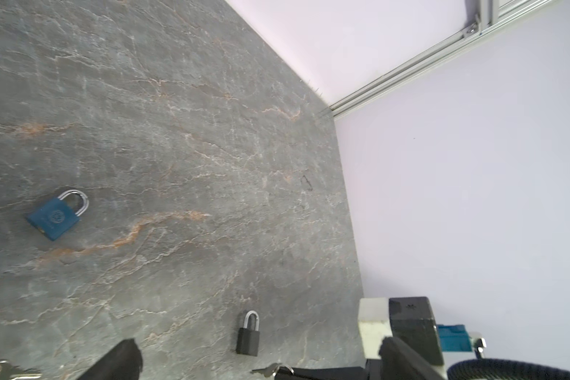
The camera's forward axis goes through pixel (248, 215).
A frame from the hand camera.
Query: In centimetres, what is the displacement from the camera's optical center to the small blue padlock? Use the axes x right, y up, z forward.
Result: (-15.8, -0.2, 19.4)
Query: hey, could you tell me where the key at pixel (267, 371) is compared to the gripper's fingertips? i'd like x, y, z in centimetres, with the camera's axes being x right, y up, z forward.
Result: (1.3, -8.3, 12.9)
